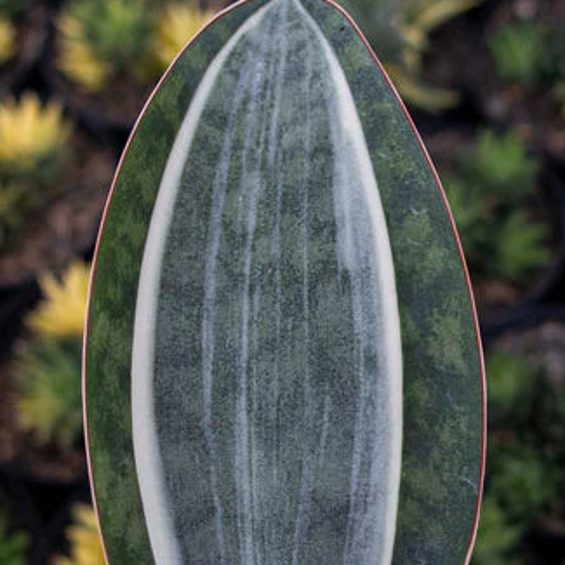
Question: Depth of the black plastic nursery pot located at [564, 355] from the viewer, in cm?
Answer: Approx. 61.0 cm.

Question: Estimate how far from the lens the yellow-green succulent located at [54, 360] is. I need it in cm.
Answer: Approx. 54.3 cm.

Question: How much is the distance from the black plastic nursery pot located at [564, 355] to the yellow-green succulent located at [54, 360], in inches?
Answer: Approx. 9.1 in.

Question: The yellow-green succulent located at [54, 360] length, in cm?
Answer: Approx. 7.5 cm.

